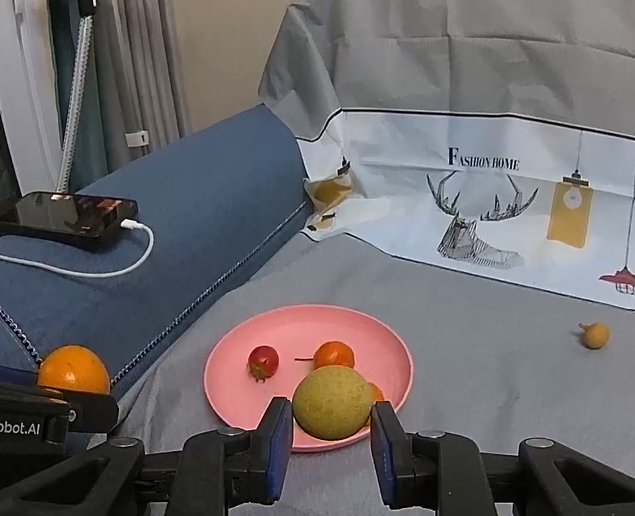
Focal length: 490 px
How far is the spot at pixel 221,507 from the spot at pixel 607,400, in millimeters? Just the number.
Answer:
472
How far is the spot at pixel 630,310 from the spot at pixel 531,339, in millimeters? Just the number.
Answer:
163
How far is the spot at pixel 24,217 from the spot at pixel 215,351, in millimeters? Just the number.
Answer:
251
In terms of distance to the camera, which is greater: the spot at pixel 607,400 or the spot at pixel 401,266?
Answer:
spot at pixel 401,266
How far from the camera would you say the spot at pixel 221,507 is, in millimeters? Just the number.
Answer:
67
